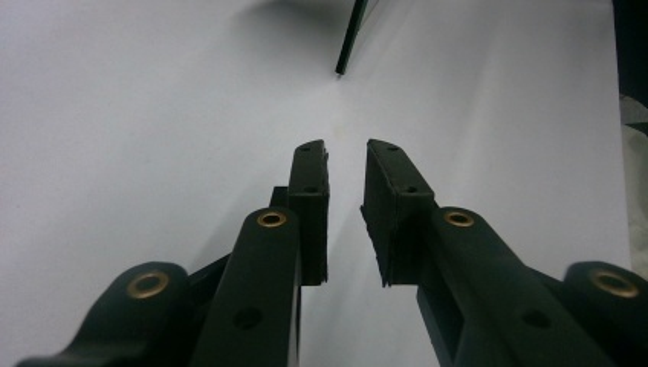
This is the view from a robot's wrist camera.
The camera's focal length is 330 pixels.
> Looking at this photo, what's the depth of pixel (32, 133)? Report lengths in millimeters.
136 mm
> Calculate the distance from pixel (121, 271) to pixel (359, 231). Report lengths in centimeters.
9.2 cm
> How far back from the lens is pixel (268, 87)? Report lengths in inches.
6.9 in
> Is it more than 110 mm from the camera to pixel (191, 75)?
yes
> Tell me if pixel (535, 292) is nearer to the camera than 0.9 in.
no
